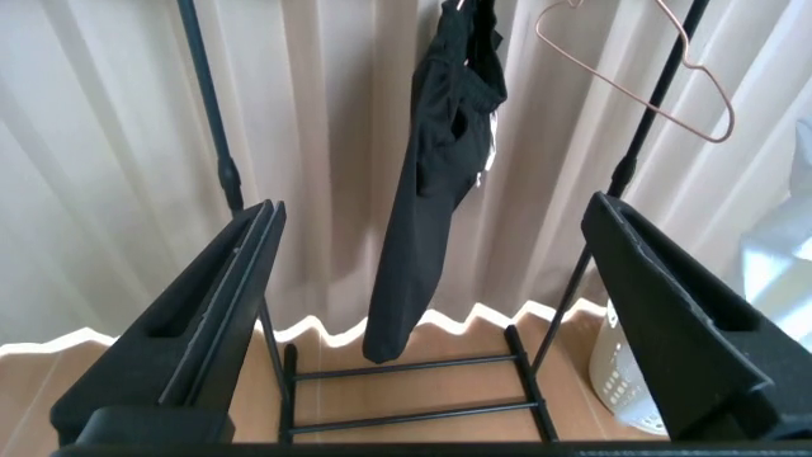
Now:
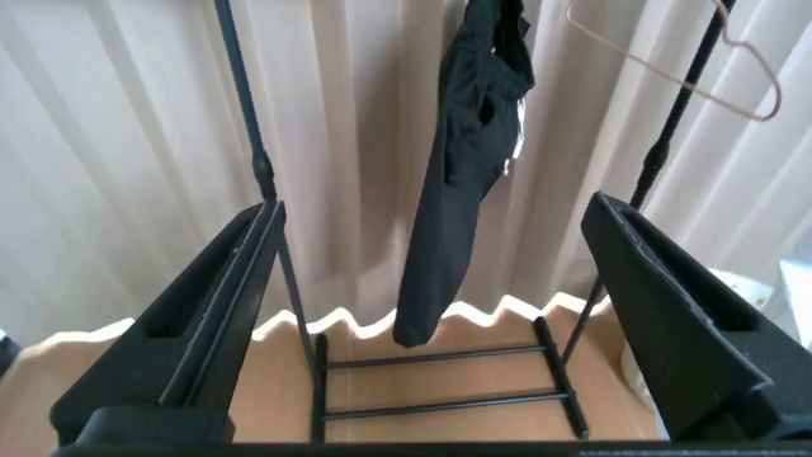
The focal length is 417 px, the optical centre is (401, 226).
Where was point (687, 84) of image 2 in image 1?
[651, 105]
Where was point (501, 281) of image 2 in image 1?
[473, 289]
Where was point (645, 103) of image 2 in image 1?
[612, 118]
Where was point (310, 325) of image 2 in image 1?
[278, 334]
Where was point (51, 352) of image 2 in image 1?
out of view
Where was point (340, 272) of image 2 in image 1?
[310, 280]
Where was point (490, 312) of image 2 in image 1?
[461, 321]
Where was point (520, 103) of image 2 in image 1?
[493, 115]
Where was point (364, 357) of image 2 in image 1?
[335, 367]
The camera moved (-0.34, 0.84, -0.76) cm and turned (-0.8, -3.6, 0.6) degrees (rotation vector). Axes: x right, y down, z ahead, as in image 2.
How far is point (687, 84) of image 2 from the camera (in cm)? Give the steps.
Match in image 1: (651, 105)
Lens distortion: small
With the camera's turn undone = (651, 105) rotated by (0.8, 3.6, -0.6) degrees = (688, 91)
Shift in y = 91 - 84 = 7 px, too small to triangulate
Estimated depth ≈ 67.2 cm
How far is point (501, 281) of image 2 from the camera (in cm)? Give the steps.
Match in image 1: (473, 289)
Lens distortion: small
With the camera's turn undone = (473, 289) rotated by (0.8, 3.6, -0.6) degrees = (501, 283)
Shift in y = 283 - 281 = 2 px, too small to triangulate
Estimated depth ≈ 134.1 cm
